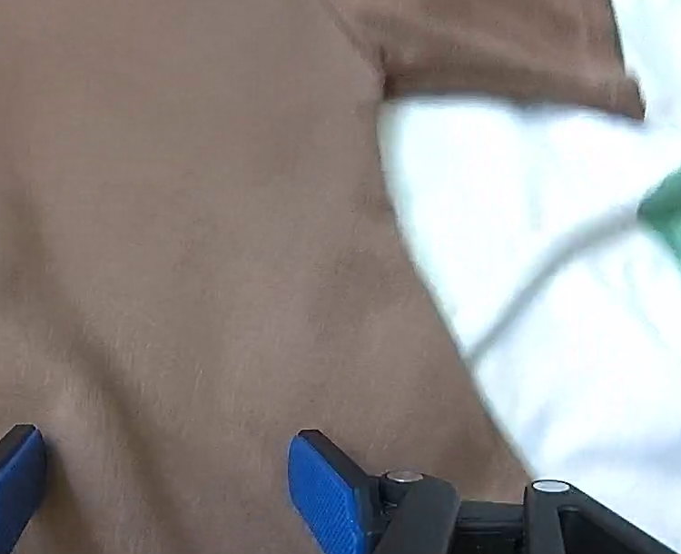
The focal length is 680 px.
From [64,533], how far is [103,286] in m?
0.07

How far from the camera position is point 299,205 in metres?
0.20

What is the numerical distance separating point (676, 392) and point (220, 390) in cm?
15.9

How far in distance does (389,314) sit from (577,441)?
0.08m

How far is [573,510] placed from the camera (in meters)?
0.09

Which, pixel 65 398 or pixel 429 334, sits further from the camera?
pixel 429 334

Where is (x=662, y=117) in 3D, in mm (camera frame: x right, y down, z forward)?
(146, -68, 270)

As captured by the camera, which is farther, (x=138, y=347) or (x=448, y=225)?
(x=448, y=225)

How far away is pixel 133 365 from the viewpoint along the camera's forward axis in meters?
0.17

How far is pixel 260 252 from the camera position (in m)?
0.19

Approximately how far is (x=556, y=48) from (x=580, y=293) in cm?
10.7

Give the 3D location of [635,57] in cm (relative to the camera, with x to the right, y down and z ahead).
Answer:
(14.3, -10.0, 28.6)

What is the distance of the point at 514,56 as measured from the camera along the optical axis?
25.2 cm

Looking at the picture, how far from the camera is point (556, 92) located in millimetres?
256

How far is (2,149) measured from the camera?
189 mm

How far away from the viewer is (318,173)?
20.6cm

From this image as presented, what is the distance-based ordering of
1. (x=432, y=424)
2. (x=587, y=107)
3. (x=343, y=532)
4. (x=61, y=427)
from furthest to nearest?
1. (x=587, y=107)
2. (x=432, y=424)
3. (x=61, y=427)
4. (x=343, y=532)

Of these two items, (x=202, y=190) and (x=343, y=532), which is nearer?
(x=343, y=532)

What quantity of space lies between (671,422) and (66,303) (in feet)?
0.66

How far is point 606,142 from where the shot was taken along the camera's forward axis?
0.26 meters

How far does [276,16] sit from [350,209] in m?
0.08

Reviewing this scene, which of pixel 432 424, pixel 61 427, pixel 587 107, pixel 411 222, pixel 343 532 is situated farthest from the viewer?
pixel 587 107

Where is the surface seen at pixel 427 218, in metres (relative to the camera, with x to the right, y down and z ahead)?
(0.029, -0.019, 0.225)
